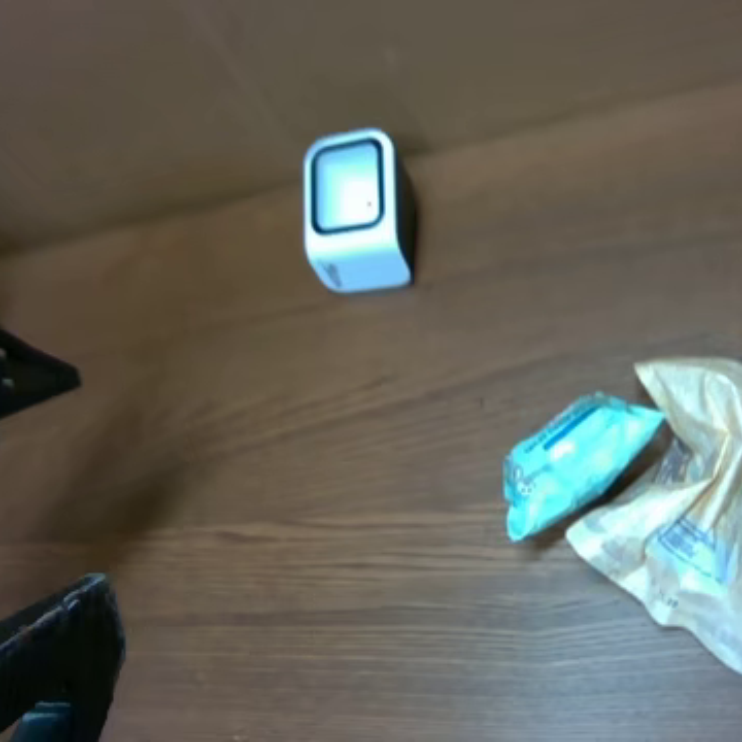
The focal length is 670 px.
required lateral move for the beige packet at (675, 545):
right
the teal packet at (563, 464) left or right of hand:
right
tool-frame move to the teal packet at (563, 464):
81 millimetres right, 177 millimetres down, 315 millimetres forward
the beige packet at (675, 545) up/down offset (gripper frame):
201 millimetres down
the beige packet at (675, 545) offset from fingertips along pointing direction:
260 millimetres
